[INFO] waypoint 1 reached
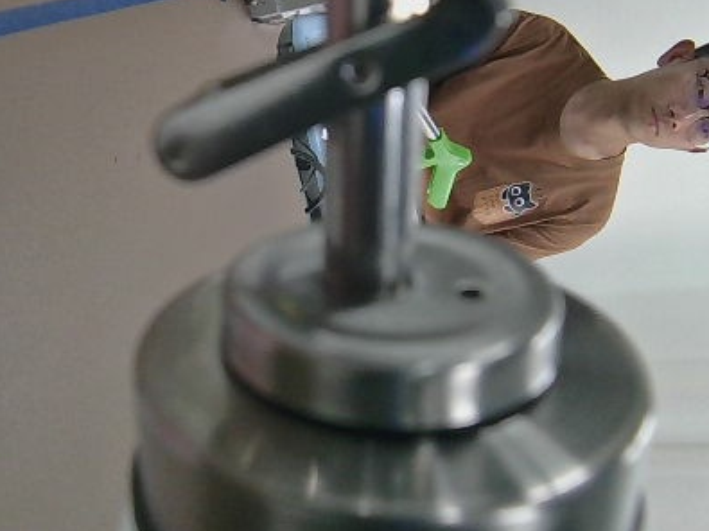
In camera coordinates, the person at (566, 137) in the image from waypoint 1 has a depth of 156.7 cm.
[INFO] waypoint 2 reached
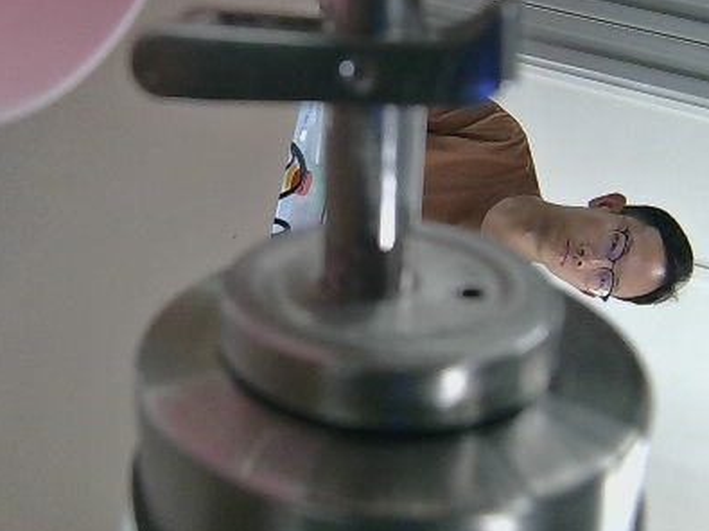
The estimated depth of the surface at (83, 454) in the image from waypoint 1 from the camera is 35.1 cm.
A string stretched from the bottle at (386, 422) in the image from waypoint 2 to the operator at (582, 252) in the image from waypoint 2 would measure 148.8 cm.
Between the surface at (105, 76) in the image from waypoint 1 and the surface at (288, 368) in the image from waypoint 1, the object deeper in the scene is the surface at (105, 76) in the image from waypoint 1.
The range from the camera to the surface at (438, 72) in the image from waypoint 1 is 12.8 cm.
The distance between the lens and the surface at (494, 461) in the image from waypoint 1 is 12.4 cm.
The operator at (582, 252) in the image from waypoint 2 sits 155.6 cm from the camera.
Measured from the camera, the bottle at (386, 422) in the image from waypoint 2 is 12.6 cm away.
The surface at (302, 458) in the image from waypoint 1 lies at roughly 12.3 cm from the camera.
